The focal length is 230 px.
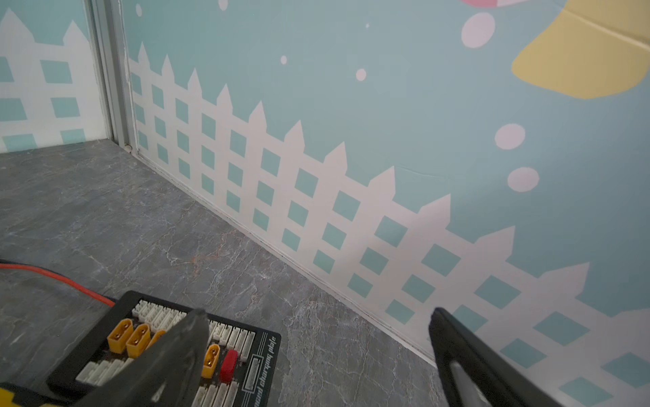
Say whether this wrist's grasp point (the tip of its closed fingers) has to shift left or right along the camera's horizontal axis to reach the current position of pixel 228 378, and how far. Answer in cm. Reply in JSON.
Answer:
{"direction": "left", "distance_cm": 7.6}

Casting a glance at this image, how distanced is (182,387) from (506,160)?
28.0 cm

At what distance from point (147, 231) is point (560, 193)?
443 millimetres

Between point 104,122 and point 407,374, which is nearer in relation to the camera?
point 407,374

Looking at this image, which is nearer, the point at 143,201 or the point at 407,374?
the point at 407,374

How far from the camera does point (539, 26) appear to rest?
17.3 centimetres

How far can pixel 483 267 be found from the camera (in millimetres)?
262

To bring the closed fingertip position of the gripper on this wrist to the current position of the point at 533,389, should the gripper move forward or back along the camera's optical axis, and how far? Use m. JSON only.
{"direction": "back", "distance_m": 0.046}

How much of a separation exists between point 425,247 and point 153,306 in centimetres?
29.2

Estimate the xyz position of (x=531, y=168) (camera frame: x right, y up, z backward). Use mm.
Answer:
(197, 26, -210)

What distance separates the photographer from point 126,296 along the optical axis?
0.203 metres

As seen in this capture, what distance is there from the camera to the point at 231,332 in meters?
0.215

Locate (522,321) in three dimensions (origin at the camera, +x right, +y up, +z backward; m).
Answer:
(0.240, -0.136, -0.268)

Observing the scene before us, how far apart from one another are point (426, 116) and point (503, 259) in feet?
0.561

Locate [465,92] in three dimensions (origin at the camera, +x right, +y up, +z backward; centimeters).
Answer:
(13.4, 9.0, -20.9)

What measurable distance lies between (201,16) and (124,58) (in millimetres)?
176

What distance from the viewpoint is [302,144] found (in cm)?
29.3

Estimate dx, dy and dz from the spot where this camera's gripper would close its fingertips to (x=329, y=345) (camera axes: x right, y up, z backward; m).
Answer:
(0.009, -0.096, -0.147)

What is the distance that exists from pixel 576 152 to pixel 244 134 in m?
0.353

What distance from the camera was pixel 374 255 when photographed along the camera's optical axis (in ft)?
1.030

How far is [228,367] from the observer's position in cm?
18.6

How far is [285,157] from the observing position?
0.310 m

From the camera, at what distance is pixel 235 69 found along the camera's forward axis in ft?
0.939

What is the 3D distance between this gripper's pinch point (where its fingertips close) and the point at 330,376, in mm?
165

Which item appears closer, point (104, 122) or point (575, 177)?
point (575, 177)

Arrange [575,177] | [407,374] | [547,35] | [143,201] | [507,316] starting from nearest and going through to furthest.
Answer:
[547,35] → [575,177] → [407,374] → [507,316] → [143,201]

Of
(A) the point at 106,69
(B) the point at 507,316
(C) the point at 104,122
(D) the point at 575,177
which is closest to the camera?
(D) the point at 575,177
